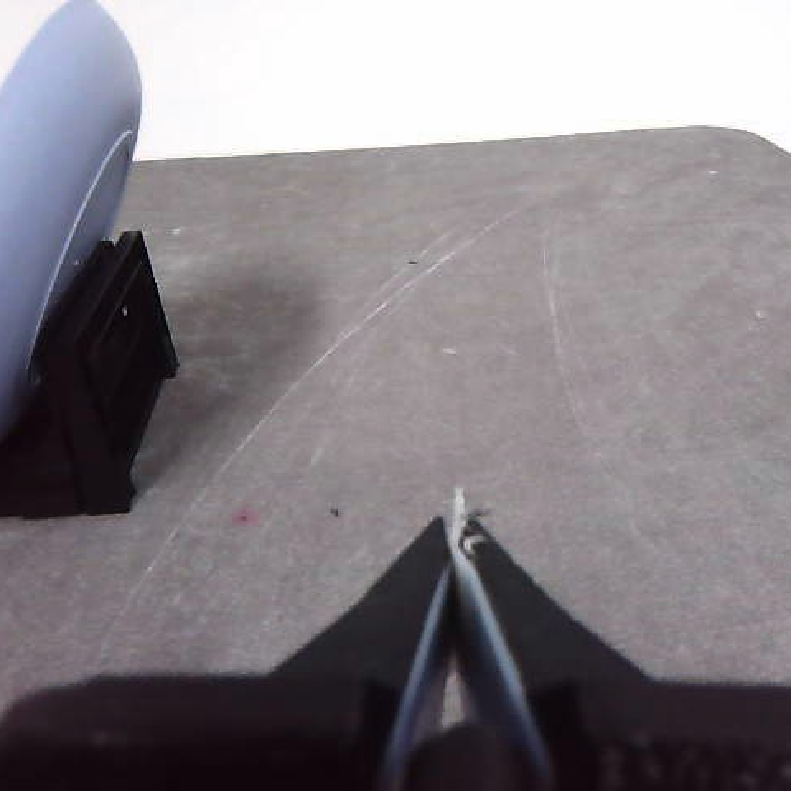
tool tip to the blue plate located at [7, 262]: 184 millimetres
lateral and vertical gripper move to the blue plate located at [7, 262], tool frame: 139 millimetres left; 26 millimetres up
